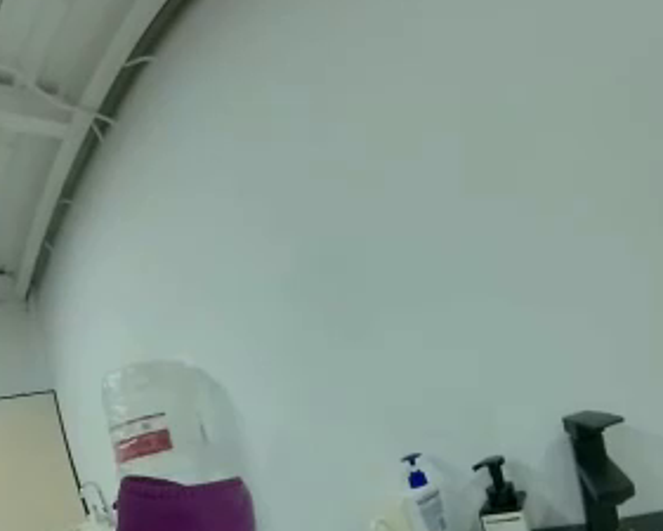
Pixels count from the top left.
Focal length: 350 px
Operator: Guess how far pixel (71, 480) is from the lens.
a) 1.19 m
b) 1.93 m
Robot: b) 1.93 m
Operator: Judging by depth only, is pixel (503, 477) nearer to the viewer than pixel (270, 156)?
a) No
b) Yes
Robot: b) Yes
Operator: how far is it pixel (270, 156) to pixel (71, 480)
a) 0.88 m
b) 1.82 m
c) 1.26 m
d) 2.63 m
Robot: d) 2.63 m
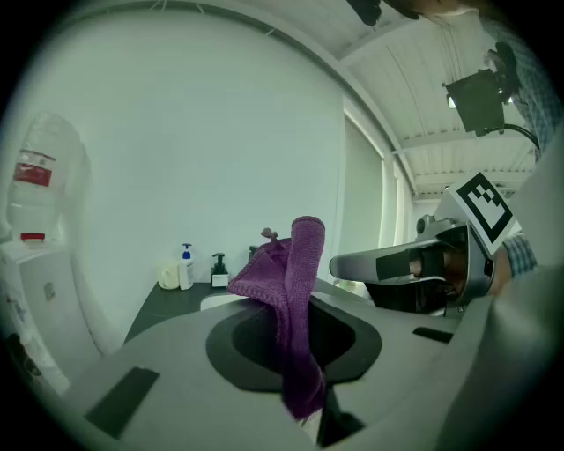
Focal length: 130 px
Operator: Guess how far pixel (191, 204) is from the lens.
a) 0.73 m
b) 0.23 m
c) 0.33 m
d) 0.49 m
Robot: d) 0.49 m
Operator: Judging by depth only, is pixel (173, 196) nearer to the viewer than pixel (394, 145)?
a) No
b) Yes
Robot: b) Yes
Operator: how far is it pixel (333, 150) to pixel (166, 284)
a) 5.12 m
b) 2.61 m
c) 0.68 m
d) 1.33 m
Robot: d) 1.33 m
